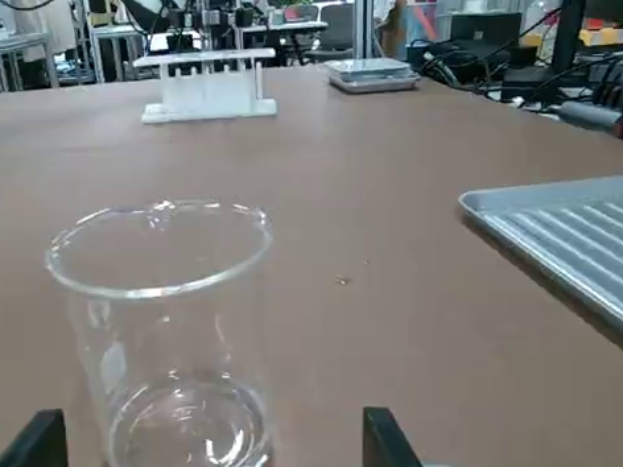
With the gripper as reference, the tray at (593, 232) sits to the right.
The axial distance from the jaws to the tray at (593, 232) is 21.7 cm.
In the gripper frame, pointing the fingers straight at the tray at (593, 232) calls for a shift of 25.8 cm to the right and 2.9 cm up.
